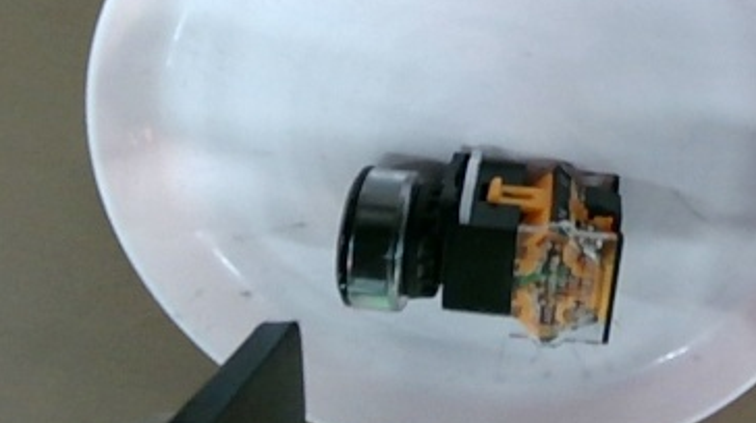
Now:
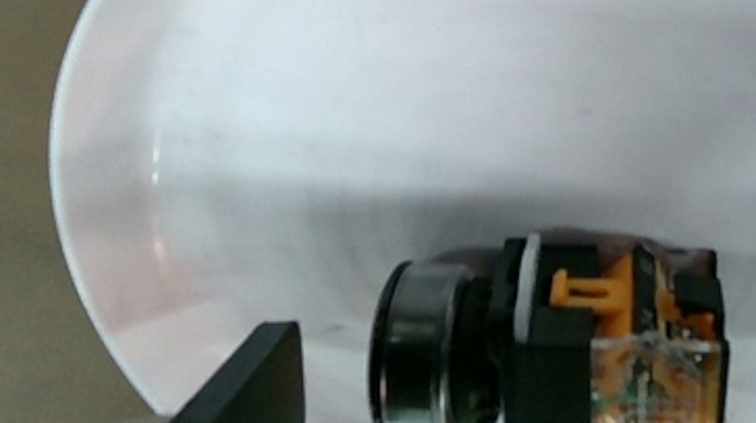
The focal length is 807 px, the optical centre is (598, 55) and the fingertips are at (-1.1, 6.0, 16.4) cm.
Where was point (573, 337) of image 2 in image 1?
[504, 223]
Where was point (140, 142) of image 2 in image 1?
[162, 45]
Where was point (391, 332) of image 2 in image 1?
[358, 217]
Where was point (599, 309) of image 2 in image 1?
[525, 207]
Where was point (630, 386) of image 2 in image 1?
[544, 267]
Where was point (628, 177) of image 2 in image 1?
[555, 109]
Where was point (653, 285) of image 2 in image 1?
[568, 194]
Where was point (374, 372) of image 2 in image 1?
[343, 247]
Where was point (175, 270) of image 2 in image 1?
[177, 158]
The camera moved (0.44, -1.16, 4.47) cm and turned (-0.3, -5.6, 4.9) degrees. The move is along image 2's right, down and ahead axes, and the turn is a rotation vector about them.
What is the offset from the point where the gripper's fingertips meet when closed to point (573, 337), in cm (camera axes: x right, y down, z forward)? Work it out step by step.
In image 1: (504, 223)
Lens distortion: small
Without the rotation = (504, 223) rotated by (0.3, 5.6, -4.9) degrees = (598, 222)
Parallax in y = 222 - 337 = -115 px
Pixels from centre = 222 - 55 = 167 px
Depth = (focal length * move down - pixels from centre * move ahead) / parallax = (807 * (-1.16) - 167 * 4.47) / (-115) = (-936.12 - 746.49) / (-115) = -1682.61 / (-115) = 14.6 cm
Right of the camera = (x - centre x) * depth / focal length = (573 - 598) * 14.6 / 807 = -0.5 cm
Down from the camera = (y - centre y) * depth / focal length = (337 - 55) * 14.6 / 807 = 5.1 cm
Offset = (right, down, depth) - fingertips = (-0.5, 5.1, 14.6) - (-1.1, 6.0, 16.4) = (0.6, -0.9, -1.8) cm
Is that point where the fingertips would close? maybe
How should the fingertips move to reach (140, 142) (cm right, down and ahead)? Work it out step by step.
In image 1: (162, 45)
Lens distortion: small
Without the rotation = (162, 45) rotated by (0.3, 5.6, -4.9) degrees = (260, 74)
Parallax in x = 260 - 140 = 120 px
Pixels from centre = 260 - 598 = -338 px
Depth = (focal length * move right - pixels from centre * move ahead) / parallax = (807 * 0.44 - (-338) * 4.47) / 120 = (355.08 - (-1510.86)) / 120 = 1865.94 / 120 = 15.5 cm
Right of the camera = (x - centre x) * depth / focal length = (140 - 598) * 15.5 / 807 = -8.8 cm
Down from the camera = (y - centre y) * depth / focal length = (142 - 55) * 15.5 / 807 = 1.7 cm
Offset = (right, down, depth) - fingertips = (-8.8, 1.7, 15.5) - (-1.1, 6.0, 16.4) = (-7.7, -4.3, -0.9) cm
Is that point where the fingertips would close? no
